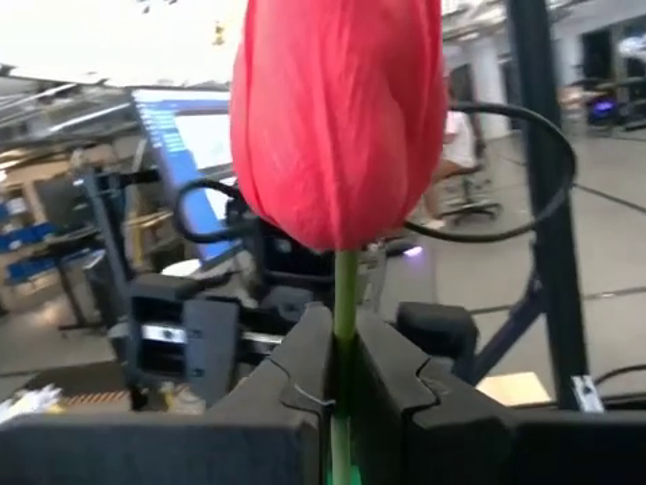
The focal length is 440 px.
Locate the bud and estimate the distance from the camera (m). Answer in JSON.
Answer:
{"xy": [341, 128], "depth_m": 0.075}

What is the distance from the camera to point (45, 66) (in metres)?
3.689

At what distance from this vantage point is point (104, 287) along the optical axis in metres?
2.226

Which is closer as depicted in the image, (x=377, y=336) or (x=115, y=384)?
(x=377, y=336)

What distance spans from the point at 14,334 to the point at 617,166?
23.296 feet

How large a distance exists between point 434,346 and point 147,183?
104.1 centimetres

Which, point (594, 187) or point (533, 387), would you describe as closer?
point (533, 387)

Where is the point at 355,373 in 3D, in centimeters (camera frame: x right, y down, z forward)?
(0.6, 2.6, 8.5)

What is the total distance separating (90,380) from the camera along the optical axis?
10.244 feet

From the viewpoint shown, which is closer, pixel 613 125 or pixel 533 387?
pixel 533 387

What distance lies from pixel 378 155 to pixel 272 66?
0.024 metres

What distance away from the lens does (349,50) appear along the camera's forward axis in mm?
72

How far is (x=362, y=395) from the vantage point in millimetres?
81

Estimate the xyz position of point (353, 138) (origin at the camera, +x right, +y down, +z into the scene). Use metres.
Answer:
(0.005, -0.018, 0.076)

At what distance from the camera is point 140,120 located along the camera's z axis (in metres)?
0.863

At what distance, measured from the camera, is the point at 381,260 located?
132.8 cm

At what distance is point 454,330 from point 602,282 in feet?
10.686

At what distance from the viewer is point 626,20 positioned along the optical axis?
16.506 ft
